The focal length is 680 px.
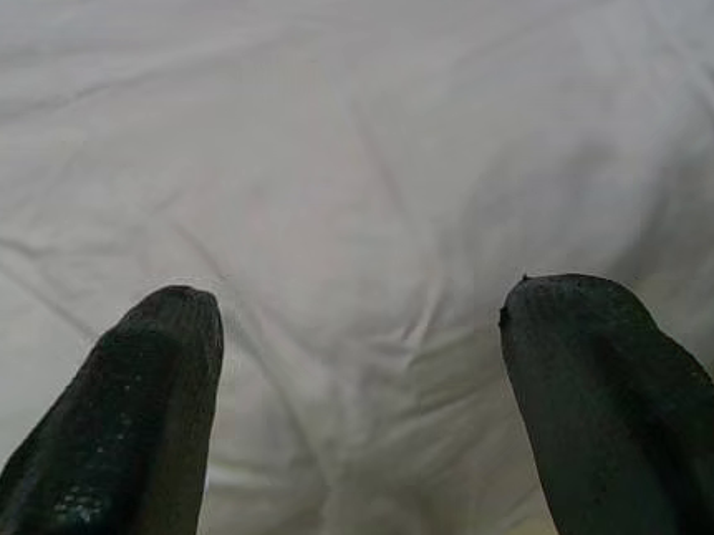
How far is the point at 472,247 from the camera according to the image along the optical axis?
27.2 centimetres

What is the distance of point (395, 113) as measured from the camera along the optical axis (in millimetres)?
281

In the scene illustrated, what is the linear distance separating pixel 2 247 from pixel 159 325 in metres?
0.224

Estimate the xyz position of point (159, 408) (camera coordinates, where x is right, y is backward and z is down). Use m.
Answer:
(-0.020, -0.067, 0.014)

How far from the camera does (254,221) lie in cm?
27.0

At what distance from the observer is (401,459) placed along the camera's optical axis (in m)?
0.303

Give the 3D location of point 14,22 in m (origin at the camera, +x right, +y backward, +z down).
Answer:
(-0.167, -0.313, -0.120)

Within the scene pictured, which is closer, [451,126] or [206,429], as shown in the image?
[206,429]

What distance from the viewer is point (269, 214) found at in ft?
0.888

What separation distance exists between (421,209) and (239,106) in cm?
9.2

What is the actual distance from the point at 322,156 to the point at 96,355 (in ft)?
0.692

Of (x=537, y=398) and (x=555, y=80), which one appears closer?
(x=537, y=398)

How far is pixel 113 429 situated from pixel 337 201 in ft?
0.702

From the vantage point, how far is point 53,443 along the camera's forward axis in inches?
2.44

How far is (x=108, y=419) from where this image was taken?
6.3cm

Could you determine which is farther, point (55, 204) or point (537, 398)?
point (55, 204)

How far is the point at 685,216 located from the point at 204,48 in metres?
0.230

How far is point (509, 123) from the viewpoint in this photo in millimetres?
279

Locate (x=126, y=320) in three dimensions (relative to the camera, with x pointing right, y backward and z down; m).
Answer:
(-0.030, -0.085, 0.007)

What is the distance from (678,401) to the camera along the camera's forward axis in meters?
0.067

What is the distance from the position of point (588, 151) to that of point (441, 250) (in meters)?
0.079
